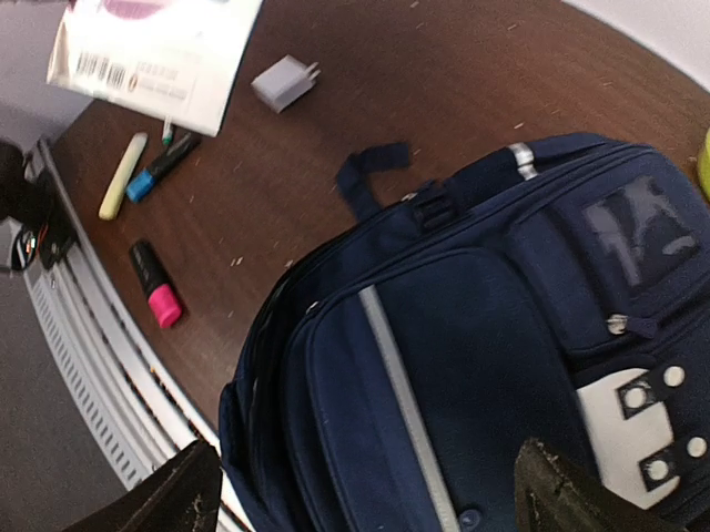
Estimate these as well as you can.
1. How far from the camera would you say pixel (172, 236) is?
14.5 in
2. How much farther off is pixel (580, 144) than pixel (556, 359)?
2.7 in
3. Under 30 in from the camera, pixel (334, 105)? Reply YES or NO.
YES
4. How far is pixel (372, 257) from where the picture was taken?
11.4 in
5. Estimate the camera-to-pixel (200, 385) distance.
12.2 in
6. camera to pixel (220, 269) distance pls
13.6 in
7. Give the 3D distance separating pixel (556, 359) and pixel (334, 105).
13.0 in
